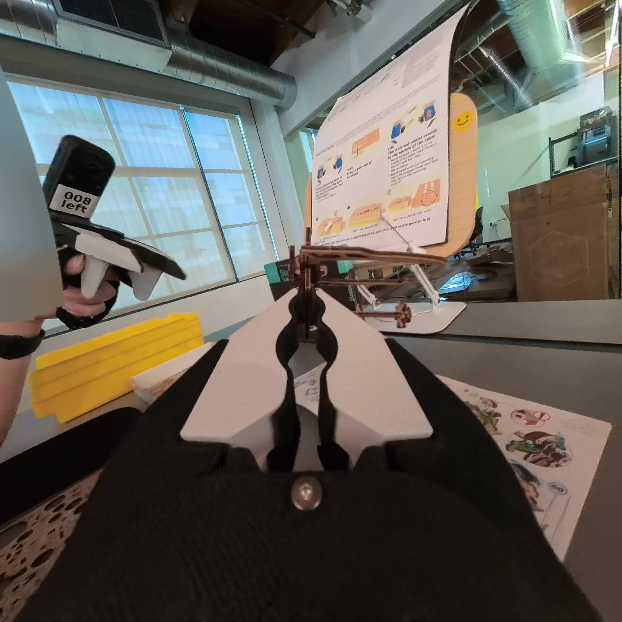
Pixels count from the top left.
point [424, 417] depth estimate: 0.2 ft
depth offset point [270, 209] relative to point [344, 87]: 3.2 ft
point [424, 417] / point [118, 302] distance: 10.2 ft
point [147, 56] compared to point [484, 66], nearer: Point [147, 56]
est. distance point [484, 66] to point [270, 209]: 14.5 ft
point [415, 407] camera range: 0.2 ft
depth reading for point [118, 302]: 8.3 ft
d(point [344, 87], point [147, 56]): 5.8 ft
